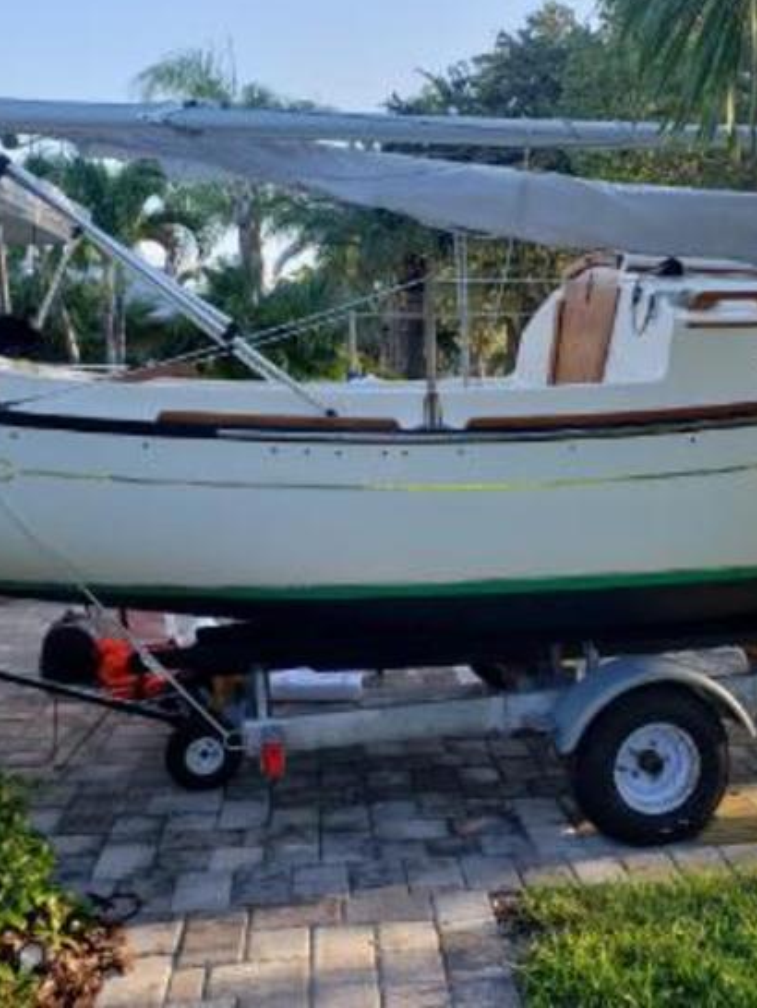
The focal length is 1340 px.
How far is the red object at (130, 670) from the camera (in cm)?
548.4
